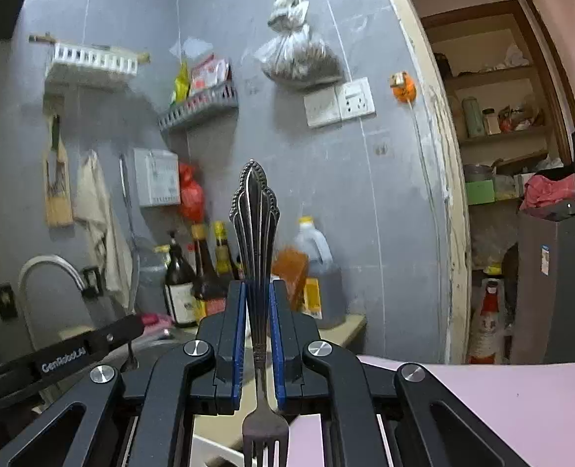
Q: Estimate the real-world distance between the surface at column 32, row 233 and the surface at column 142, row 84.
A: 0.568 m
Q: Between the surface at column 152, row 93 and the surface at column 124, row 239, what's the distance?
A: 0.478 m
Q: What's the camera's distance to the surface at column 271, row 97?
A: 0.755 m
